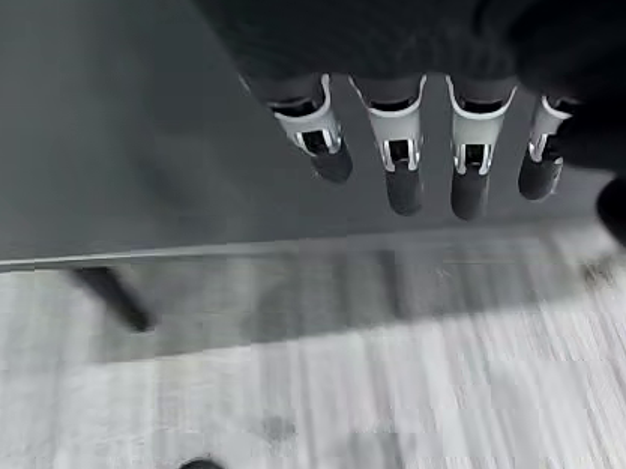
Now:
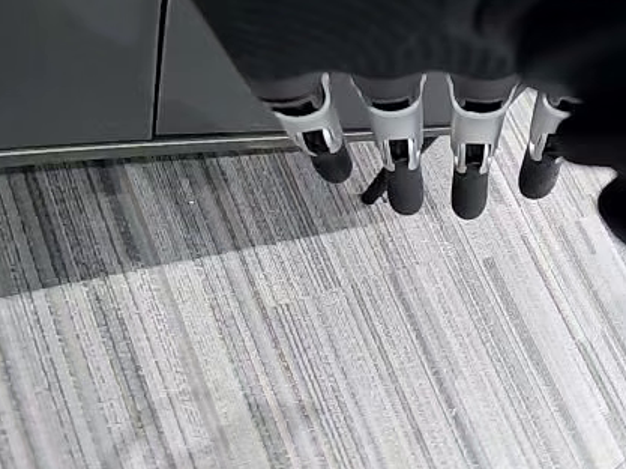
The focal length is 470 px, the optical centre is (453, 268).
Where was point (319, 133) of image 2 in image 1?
on the gripper
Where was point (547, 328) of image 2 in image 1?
out of view
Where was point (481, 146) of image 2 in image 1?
on the gripper
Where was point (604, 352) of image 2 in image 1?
out of view
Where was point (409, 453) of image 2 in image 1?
out of view
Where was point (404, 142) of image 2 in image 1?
on the gripper
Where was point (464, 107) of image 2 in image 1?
on the gripper
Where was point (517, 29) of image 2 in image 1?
on the gripper
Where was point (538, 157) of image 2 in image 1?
on the gripper
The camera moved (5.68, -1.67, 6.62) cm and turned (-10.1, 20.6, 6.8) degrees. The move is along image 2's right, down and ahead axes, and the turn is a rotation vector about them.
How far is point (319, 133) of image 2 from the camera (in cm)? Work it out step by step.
Same point in image 1: it moves with the camera, so can't triangulate
Depth: about 13.7 cm
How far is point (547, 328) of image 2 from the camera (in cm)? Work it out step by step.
Same point in image 1: out of view, so can't triangulate
Depth: about 86.7 cm
